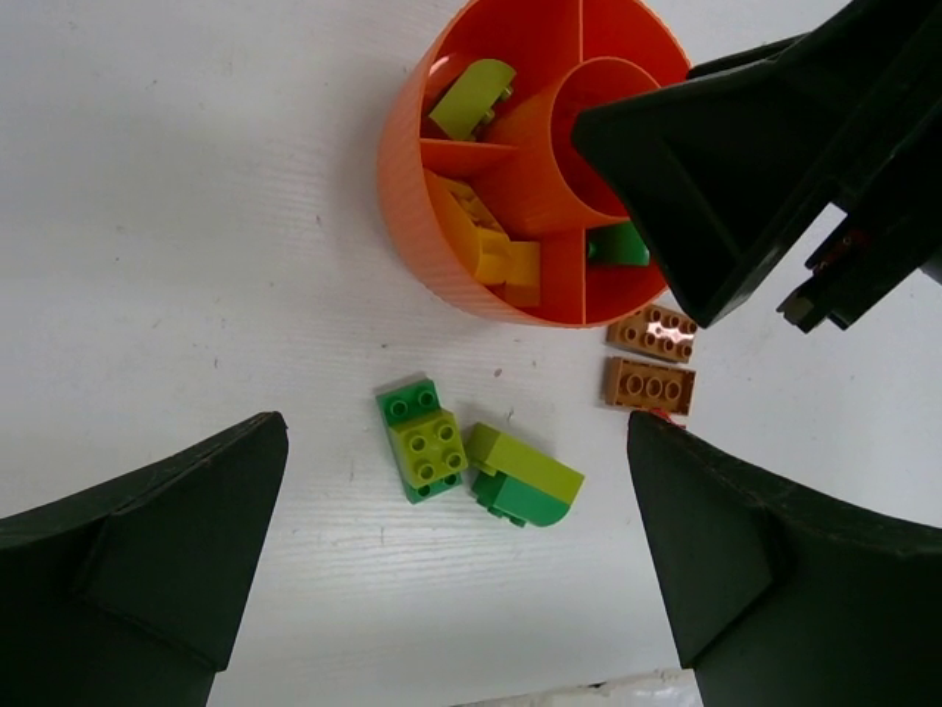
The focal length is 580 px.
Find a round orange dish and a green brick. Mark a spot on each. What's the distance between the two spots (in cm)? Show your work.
Round orange dish: at (548, 37), depth ≈ 25.9 cm
Green brick: at (511, 500), depth ≈ 31.9 cm
Gap across the image ≈ 22.4 cm
Depth gap = 31.9 - 25.9 = 6.0 cm
Total distance = √(gap across the image² + depth gap²) = √(22.4² + 6.0²) = 23.2 cm
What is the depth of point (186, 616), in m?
0.10
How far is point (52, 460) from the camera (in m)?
0.26
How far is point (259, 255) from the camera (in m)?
0.29
